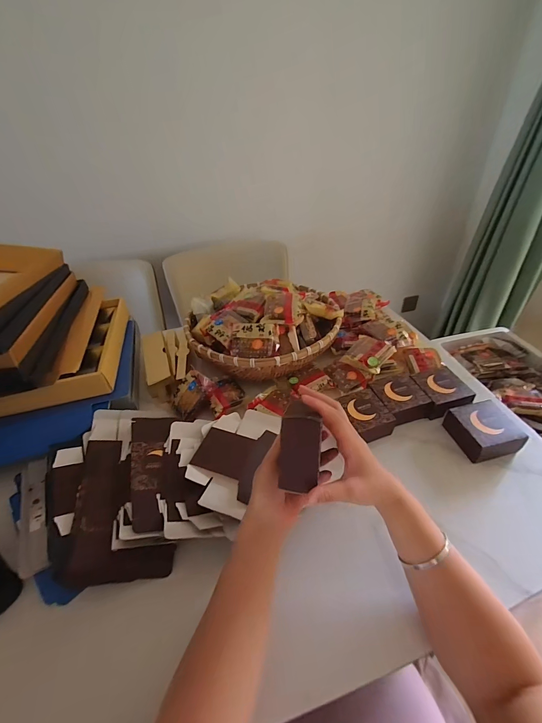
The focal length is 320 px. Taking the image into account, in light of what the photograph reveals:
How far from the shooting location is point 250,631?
13.37 inches

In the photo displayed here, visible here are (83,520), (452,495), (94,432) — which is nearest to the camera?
(83,520)

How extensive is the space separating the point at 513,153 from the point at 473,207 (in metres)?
0.36

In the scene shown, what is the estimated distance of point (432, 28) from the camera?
1.19 m

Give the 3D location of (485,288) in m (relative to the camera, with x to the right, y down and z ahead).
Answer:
(0.849, -0.289, 1.251)

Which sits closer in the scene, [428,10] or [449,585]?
[449,585]

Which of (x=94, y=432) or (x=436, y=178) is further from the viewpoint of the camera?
(x=436, y=178)

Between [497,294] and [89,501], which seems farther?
[497,294]

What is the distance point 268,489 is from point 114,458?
11.06 inches

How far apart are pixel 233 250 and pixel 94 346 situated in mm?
979

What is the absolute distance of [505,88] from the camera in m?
1.22

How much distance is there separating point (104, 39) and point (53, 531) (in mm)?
1450

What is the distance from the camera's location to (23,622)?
1.354 ft

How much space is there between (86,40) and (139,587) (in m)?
1.50

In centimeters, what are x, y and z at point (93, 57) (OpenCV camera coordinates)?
(-57.8, -98.8, 103.0)

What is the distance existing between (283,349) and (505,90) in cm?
146.0

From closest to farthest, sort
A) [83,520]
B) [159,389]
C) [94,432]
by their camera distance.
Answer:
[83,520] < [94,432] < [159,389]

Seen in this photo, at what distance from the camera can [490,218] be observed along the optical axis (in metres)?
1.20

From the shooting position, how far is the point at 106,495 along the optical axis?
46.6cm

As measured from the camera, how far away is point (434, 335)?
1.55m

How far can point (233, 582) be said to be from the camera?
35.4 cm

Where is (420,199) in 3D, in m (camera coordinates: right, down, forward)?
(0.719, -0.782, 1.522)

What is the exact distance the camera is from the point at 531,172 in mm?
1022
